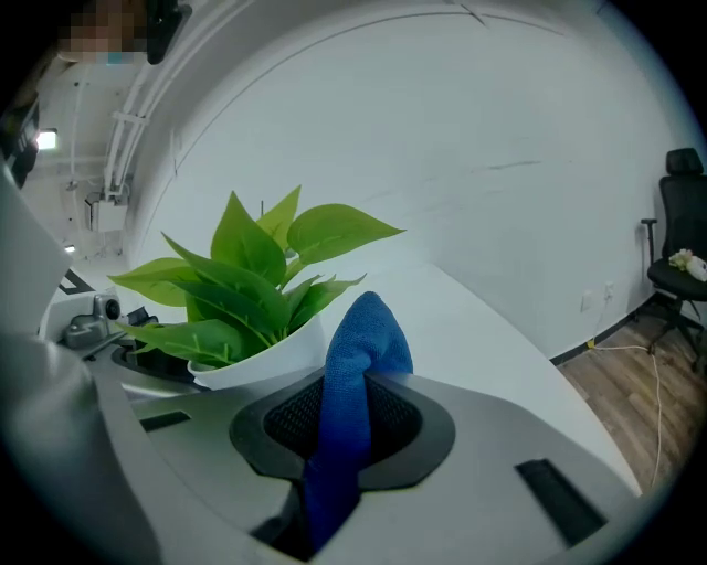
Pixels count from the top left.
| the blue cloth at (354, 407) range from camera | 80 millimeters |
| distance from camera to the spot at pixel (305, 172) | 641 millimeters |
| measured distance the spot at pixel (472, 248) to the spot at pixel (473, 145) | 394 millimeters |
